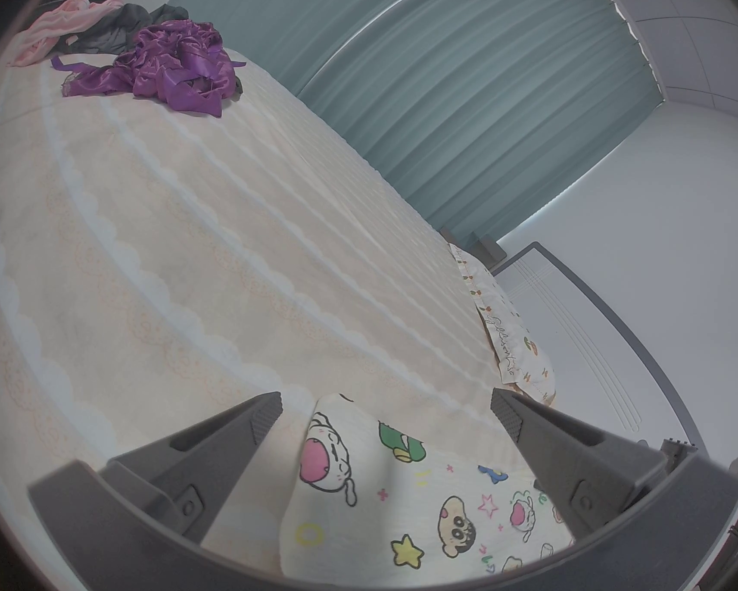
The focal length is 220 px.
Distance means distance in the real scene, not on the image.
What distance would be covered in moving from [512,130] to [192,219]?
5.450 ft

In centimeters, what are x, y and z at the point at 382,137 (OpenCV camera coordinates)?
(6.7, -94.0, 114.8)

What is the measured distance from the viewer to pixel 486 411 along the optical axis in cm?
31.8

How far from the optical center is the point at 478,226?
1453 millimetres

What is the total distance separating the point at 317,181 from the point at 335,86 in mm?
1165

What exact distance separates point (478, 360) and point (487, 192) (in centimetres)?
132.1

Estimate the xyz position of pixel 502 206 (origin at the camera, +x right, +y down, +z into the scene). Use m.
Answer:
(0.932, -0.625, 1.340)

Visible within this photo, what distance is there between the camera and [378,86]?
96.6cm

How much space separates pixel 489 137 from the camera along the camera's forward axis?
42.16 inches

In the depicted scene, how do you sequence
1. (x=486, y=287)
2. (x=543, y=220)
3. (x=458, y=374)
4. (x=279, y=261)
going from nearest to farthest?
(x=279, y=261), (x=458, y=374), (x=486, y=287), (x=543, y=220)

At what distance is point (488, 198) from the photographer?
132.4cm

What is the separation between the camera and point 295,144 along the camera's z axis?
410 millimetres

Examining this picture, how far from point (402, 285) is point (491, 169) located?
136.6 centimetres

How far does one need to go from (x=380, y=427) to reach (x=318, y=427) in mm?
45

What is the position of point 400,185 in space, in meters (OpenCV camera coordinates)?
(0.194, -0.701, 1.321)

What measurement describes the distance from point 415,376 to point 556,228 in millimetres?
1483

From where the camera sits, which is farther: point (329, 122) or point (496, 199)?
point (496, 199)

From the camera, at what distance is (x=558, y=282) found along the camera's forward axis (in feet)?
2.907

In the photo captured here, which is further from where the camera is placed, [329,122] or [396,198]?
[329,122]

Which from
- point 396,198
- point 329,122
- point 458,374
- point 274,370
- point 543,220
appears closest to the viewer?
point 274,370

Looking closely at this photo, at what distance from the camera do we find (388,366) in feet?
0.732

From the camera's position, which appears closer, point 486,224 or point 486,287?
point 486,287

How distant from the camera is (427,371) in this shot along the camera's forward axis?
0.882 feet
